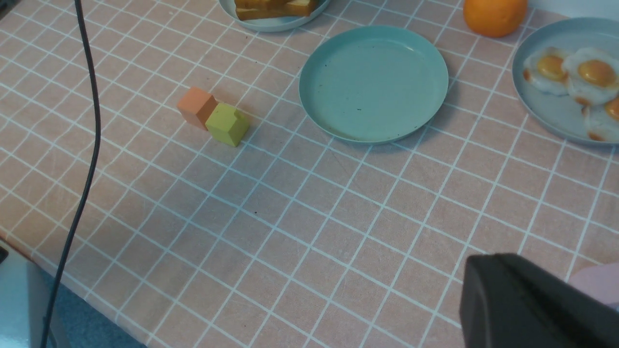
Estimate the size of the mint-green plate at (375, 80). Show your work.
Physical size ≈ 18.8 cm
Edges: (299, 85), (447, 85)
Apparent size = 447 - 299 = 148 px
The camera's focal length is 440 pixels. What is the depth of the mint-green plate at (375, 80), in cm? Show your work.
Distance from the camera = focal length × physical size / apparent size = 440 × 18.8 / 148 = 55.9 cm
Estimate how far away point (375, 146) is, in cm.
53.5
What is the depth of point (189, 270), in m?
0.491
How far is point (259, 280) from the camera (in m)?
0.474
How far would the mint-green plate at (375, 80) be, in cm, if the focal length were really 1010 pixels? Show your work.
Distance from the camera = focal length × physical size / apparent size = 1010 × 18.8 / 148 = 128.3 cm
